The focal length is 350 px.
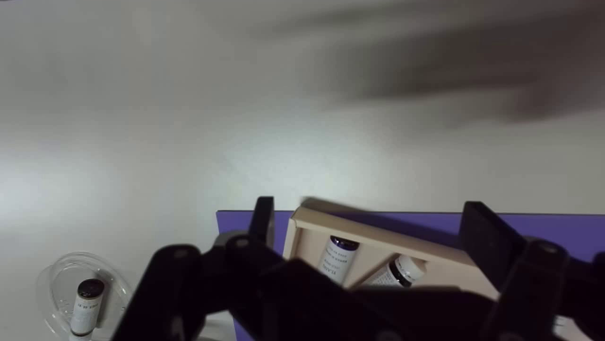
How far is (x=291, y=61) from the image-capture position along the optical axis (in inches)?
10.40

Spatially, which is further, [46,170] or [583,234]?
[46,170]

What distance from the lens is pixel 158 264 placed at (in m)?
0.102

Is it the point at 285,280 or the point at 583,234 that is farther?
the point at 583,234

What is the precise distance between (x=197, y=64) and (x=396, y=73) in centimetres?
15.7

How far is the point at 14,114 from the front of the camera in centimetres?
33.7

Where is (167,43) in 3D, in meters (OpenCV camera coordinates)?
(-0.112, -0.104, 0.282)

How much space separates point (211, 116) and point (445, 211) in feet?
0.674

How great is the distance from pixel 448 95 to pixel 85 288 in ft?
1.275

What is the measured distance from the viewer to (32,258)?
1.282 feet

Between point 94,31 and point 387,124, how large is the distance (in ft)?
0.841

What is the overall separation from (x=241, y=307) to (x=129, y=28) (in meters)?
0.267

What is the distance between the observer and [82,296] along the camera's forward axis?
0.354 meters

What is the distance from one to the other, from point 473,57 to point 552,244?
6.28 inches

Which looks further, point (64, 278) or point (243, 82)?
point (64, 278)

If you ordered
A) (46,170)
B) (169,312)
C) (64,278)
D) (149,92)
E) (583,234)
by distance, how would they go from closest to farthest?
1. (169,312)
2. (583,234)
3. (149,92)
4. (46,170)
5. (64,278)

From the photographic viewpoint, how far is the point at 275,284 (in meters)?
0.090

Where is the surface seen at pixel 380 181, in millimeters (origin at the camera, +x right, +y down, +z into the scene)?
(61, 7, 276)

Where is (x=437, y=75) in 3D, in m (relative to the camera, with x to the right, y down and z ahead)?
(0.094, -0.068, 0.244)

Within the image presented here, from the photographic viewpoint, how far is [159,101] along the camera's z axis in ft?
0.979

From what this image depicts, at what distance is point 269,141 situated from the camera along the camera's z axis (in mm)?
287

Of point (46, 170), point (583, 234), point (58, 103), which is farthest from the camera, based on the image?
point (46, 170)

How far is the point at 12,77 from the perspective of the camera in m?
0.325
